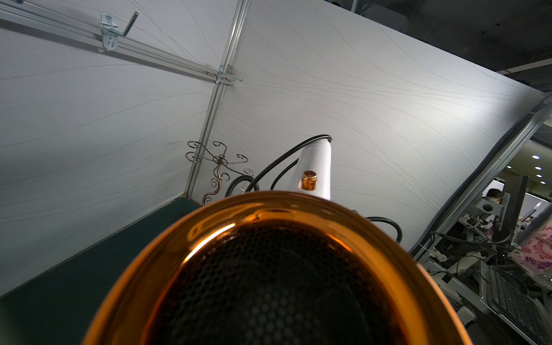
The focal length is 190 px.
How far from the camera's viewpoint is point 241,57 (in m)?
0.80

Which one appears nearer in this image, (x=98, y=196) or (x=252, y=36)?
(x=98, y=196)

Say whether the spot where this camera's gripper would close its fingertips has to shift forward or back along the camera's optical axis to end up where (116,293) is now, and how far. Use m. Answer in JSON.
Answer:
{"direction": "back", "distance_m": 0.036}

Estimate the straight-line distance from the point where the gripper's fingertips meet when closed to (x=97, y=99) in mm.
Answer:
557

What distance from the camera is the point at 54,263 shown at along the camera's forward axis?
0.51m

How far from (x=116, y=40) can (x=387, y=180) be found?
0.88m

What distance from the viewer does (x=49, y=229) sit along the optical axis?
46.8cm

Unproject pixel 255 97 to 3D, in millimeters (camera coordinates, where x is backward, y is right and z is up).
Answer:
(-823, -74, 276)

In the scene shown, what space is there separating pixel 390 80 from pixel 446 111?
0.683 ft

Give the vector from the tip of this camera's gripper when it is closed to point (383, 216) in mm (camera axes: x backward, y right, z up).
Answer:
(-693, 452, -141)

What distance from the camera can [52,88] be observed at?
358 millimetres

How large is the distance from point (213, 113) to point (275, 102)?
0.29 m

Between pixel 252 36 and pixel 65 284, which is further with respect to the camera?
pixel 252 36

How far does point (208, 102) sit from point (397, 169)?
0.81 m

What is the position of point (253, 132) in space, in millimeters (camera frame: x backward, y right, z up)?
(-860, -87, 143)

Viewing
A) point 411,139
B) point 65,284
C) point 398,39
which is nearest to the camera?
point 65,284

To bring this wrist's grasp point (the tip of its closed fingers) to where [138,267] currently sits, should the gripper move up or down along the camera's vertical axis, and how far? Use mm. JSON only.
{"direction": "up", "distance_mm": 19}

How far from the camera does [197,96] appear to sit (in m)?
0.76

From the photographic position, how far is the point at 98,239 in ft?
1.99

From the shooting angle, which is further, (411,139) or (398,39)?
(411,139)

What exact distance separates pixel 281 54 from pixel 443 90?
0.57 m

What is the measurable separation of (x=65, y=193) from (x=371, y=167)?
0.93m

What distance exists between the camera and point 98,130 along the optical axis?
46.7 centimetres

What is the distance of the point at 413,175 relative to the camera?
0.72m

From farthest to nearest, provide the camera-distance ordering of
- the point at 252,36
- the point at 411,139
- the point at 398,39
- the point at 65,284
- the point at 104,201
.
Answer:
the point at 252,36 > the point at 411,139 > the point at 398,39 > the point at 104,201 > the point at 65,284

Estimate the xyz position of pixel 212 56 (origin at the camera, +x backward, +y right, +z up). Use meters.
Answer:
(-0.725, -0.225, 0.384)

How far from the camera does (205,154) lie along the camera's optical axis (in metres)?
0.94
